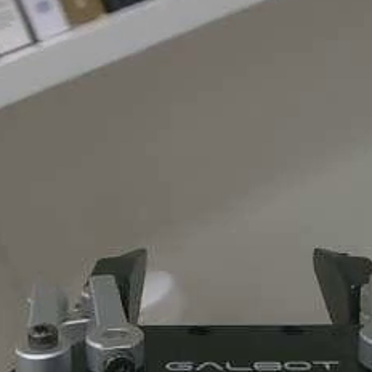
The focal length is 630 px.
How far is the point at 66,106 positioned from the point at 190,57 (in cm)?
11.2

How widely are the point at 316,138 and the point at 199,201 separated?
0.404ft

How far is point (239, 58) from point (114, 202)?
0.543 feet

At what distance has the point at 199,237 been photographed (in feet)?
1.894

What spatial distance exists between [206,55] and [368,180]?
0.664 feet

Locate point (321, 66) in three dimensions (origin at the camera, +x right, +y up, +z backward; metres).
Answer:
(0.123, 0.108, -0.562)

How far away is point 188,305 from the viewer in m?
0.590

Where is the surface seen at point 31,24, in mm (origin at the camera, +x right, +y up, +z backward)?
(-79, 83, -319)

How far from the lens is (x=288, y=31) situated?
546 mm

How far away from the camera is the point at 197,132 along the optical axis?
55.1cm

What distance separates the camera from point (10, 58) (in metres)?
0.291

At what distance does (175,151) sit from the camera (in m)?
0.551

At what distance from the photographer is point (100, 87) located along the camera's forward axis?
1.707ft

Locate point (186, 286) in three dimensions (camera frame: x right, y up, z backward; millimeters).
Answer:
(1, -90, -585)

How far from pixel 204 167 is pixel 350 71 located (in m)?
0.162

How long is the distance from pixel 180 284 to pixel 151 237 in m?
0.054

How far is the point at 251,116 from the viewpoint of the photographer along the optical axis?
55.8cm

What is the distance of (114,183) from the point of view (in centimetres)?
54.5
